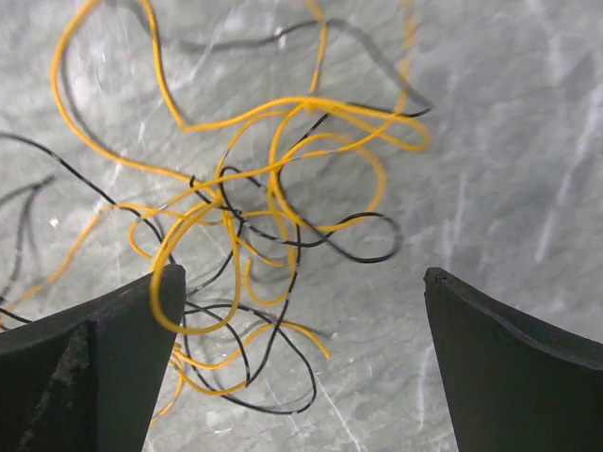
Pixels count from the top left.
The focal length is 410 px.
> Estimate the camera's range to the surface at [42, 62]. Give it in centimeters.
approximately 17.4 cm
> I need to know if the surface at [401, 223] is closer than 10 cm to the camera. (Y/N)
N
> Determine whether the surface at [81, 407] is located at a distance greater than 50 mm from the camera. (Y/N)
Y
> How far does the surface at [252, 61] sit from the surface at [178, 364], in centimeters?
approximately 14.6 cm
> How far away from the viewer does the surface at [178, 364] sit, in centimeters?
approximately 20.2 cm
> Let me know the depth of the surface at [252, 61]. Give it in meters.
approximately 0.173 m
